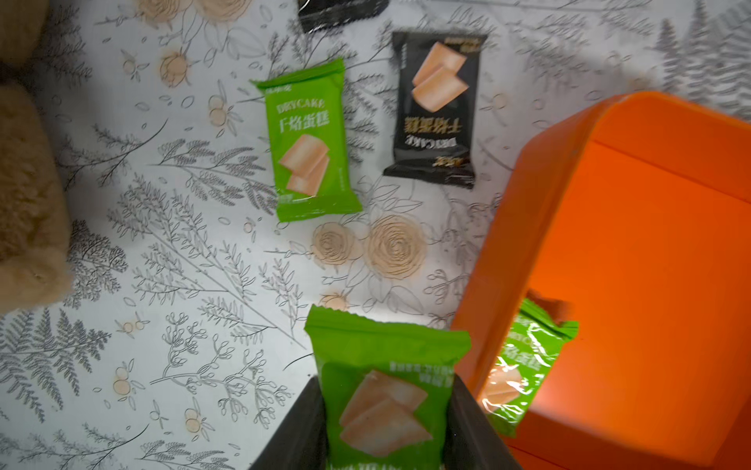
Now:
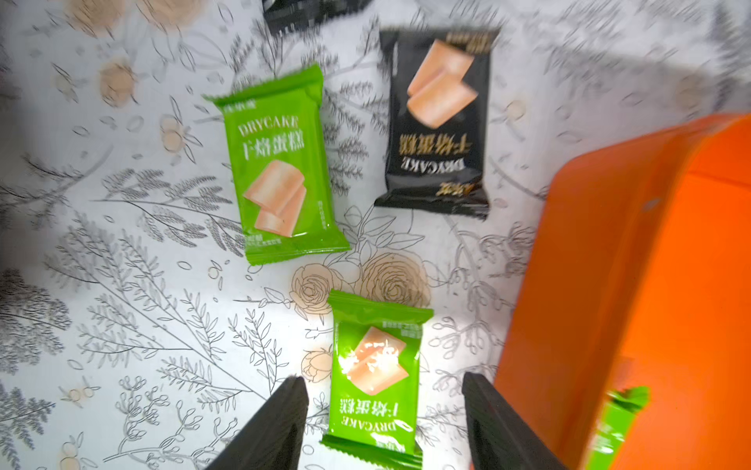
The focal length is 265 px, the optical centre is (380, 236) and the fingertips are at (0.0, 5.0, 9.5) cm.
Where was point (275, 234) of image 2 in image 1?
[303, 194]
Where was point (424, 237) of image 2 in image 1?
[422, 203]
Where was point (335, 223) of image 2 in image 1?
[350, 188]
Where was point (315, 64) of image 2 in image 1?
[339, 58]
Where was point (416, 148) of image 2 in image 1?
[418, 128]
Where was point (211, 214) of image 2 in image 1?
[247, 179]
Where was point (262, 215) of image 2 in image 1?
[293, 178]
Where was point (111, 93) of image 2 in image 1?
[169, 75]
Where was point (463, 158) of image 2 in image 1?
[455, 137]
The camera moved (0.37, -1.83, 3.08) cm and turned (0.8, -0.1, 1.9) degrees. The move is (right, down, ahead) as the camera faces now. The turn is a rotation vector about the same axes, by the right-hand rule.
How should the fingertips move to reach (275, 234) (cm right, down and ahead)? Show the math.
In image 1: (303, 194)
Lens distortion: small, but non-square pixels can throw off triangulation
Depth ≈ 12.6 cm
Right of the camera = (x - centre x) * depth / focal length = (275 - 380) * 12.6 / 265 = -5.0 cm
Down from the camera = (y - centre y) * depth / focal length = (234 - 236) * 12.6 / 265 = -0.1 cm
From the fingertips = (right, down, depth) - fingertips = (-5.0, -0.1, 12.6) - (0.0, 5.0, 9.5) = (-5.0, -5.1, 3.1) cm
Between the fingers? no
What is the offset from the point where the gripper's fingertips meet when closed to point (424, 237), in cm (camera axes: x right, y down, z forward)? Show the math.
In image 1: (422, 203)
Lens distortion: small, but non-square pixels can throw off triangulation
Depth ≈ 13.6 cm
Right of the camera = (x - centre x) * depth / focal length = (424 - 380) * 13.6 / 265 = 2.3 cm
Down from the camera = (y - centre y) * depth / focal length = (237 - 236) * 13.6 / 265 = 0.1 cm
From the fingertips = (right, down, depth) - fingertips = (2.3, 0.1, 13.6) - (0.0, 5.0, 9.5) = (2.3, -4.9, 4.1) cm
Between the fingers? no
